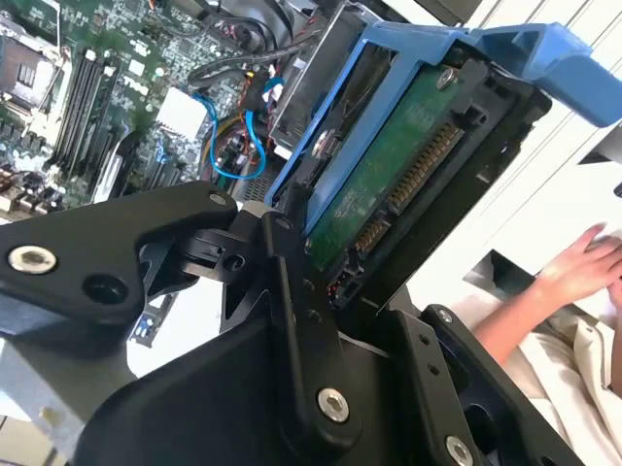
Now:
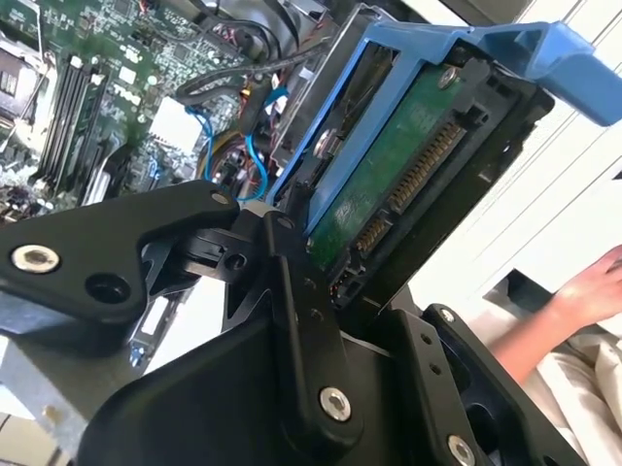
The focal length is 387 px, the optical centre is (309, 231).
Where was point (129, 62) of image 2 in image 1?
[138, 56]
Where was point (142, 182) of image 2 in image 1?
[149, 167]
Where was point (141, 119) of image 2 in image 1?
[148, 108]
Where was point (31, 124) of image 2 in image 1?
[47, 114]
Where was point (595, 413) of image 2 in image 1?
[573, 386]
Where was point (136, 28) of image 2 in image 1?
[145, 24]
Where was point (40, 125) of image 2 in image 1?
[55, 114]
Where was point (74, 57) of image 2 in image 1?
[88, 51]
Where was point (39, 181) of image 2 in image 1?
[53, 166]
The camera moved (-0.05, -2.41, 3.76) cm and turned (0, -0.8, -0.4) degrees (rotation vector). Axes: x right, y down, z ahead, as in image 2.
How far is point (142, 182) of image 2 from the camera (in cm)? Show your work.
In image 1: (149, 167)
Lens distortion: small
Without the rotation = (149, 167) rotated by (0, 0.8, 0.4) degrees = (156, 166)
Shift in y = 166 − 182 = -16 px
Pixels from centre = 166 − 231 = -65 px
Depth = (focal length × move down − pixels from centre × move ahead) / shift = (387 × (-2.41) − (-65) × 3.76) / (-16) = (-932.67 − (-244.4)) / (-16) = -688.27 / (-16) = 43.0 cm
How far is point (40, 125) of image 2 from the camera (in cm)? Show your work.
In image 1: (55, 114)
Lens distortion: small
Without the rotation = (55, 114) rotated by (0, 0.8, 0.4) degrees = (63, 113)
Shift in x = 63 − 40 = 23 px
Pixels from centre = 63 − 309 = -246 px
Depth = (focal length × move right − pixels from centre × move ahead) / shift = (387 × (-0.05) − (-246) × 3.76) / 23 = (-19.35 − (-924.96)) / 23 = 905.61 / 23 = 39.4 cm
